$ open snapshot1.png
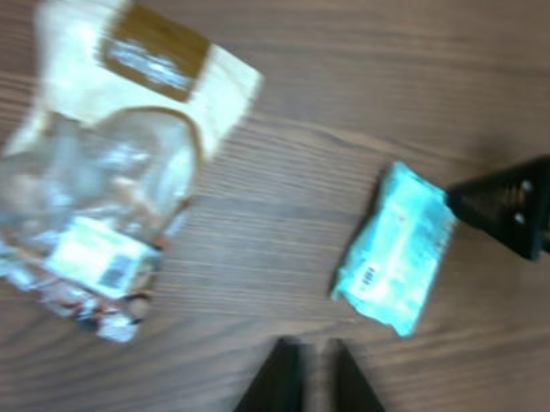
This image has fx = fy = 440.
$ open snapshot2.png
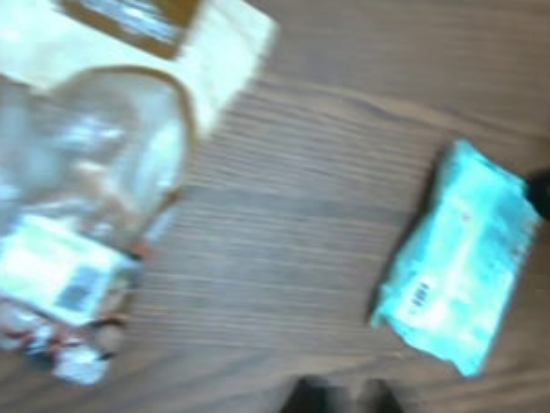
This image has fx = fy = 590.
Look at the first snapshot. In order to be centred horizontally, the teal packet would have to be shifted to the left.
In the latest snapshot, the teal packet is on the right.
